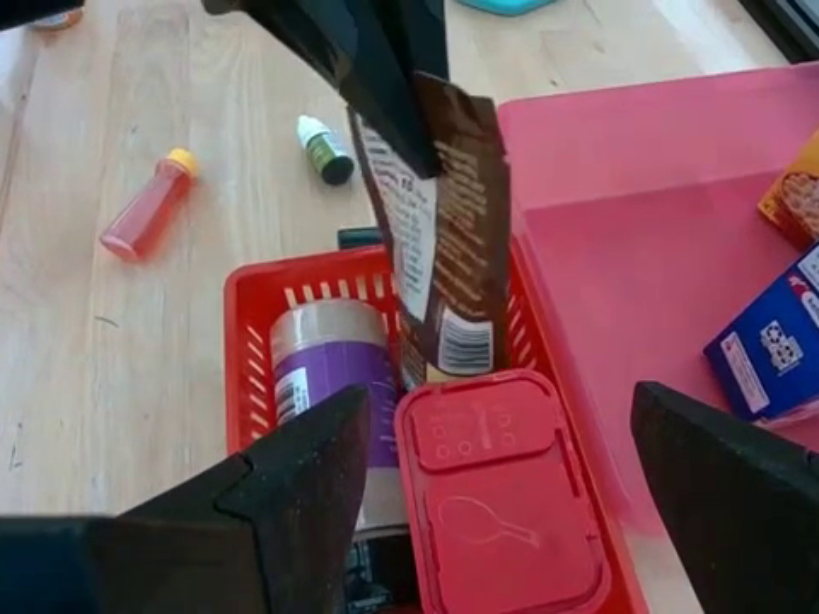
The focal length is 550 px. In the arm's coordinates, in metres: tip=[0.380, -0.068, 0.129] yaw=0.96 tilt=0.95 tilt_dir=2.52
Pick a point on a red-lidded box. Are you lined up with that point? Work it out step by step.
Red-lidded box: at (483, 486)
Going straight down, the gripper lands at: (482, 473)
Gap right in the image: about 0.000 m
Gap up in the image: about -0.004 m
Image right, in the arm's axes = (cos(yaw), sin(yaw)) = (cos(0.96), sin(0.96)) = (0.574, 0.819)
Image up, in the arm's axes = (-sin(yaw), cos(yaw)) = (-0.819, 0.574)
Move = gap right * image right + gap up * image up = 0.000 * (0.574, 0.819) + (-0.004) * (-0.819, 0.574) = (0.003, -0.002) m
Goal = tip + move = (0.380, -0.068) + (0.003, -0.002) = (0.383, -0.070) m
Length of the move = sqrt(0.003^2 + (-0.002)^2) = 0.004 m
Lined up (within 0.02 m)? 0.004 < 0.02, so yes
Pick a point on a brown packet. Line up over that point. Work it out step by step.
Brown packet: at (441, 239)
Going straight down, the gripper lands at: (482, 473)
Gap right in the image: about -0.012 m
Gap up in the image: about 0.060 m
Image right, in the arm's axes = (cos(yaw), sin(yaw)) = (cos(0.96), sin(0.96)) = (0.574, 0.819)
Image up, in the arm's axes = (-sin(yaw), cos(yaw)) = (-0.819, 0.574)
Move = gap right * image right + gap up * image up = -0.012 * (0.574, 0.819) + 0.060 * (-0.819, 0.574) = (-0.056, 0.025) m
Goal = tip + move = (0.380, -0.068) + (-0.056, 0.025) = (0.324, -0.043) m
Length of the move = sqrt((-0.056)^2 + 0.025^2) = 0.061 m
Lined up to begin with (within 0.02 m)? 0.061 >= 0.02, so no
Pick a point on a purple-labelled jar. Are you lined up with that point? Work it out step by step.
Purple-labelled jar: at (319, 367)
Going straight down, the gripper lands at: (482, 473)
Gap right in the image: about -0.055 m
Gap up in the image: about 0.048 m
Image right, in the arm's axes = (cos(yaw), sin(yaw)) = (cos(0.96), sin(0.96)) = (0.574, 0.819)
Image up, in the arm's axes = (-sin(yaw), cos(yaw)) = (-0.819, 0.574)
Move = gap right * image right + gap up * image up = -0.055 * (0.574, 0.819) + 0.048 * (-0.819, 0.574) = (-0.071, -0.017) m
Goal = tip + move = (0.380, -0.068) + (-0.071, -0.017) = (0.309, -0.085) m
Length of the move = sqrt((-0.071)^2 + (-0.017)^2) = 0.073 m
Lined up (within 0.02 m)? 0.073 >= 0.02, so no
